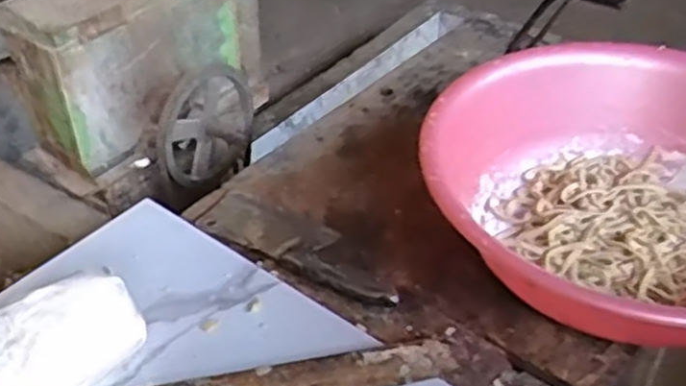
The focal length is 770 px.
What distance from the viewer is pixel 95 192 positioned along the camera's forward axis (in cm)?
115.8

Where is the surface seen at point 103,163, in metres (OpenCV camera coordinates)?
(-0.365, -0.044, 1.162)

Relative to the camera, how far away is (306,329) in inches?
27.67

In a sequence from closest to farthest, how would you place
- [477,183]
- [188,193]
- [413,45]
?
[477,183]
[188,193]
[413,45]

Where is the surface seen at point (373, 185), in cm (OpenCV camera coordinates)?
(3.5, -0.8, 88.2)

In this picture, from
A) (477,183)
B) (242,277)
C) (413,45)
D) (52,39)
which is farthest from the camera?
(413,45)

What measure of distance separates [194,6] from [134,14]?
0.12m

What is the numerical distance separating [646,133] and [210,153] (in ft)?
2.10

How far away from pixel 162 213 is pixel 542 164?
1.415ft

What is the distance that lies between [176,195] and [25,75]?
10.96 inches

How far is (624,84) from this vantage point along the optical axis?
2.875 feet

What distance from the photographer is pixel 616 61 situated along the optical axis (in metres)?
0.87

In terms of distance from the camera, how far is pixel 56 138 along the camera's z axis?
1160 mm

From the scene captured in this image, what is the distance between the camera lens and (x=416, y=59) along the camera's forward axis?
1.08 m

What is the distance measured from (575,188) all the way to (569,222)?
53mm

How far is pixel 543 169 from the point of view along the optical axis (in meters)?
0.88

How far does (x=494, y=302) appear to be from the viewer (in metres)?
0.74

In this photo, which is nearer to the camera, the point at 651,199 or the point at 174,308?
the point at 174,308

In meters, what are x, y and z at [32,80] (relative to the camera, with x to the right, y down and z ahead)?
(-0.443, -0.161, 1.087)

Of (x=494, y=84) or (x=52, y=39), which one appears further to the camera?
(x=52, y=39)

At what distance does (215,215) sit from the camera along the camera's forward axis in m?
0.83

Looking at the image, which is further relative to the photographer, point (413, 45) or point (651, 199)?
point (413, 45)

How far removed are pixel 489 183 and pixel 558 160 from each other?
0.10 meters
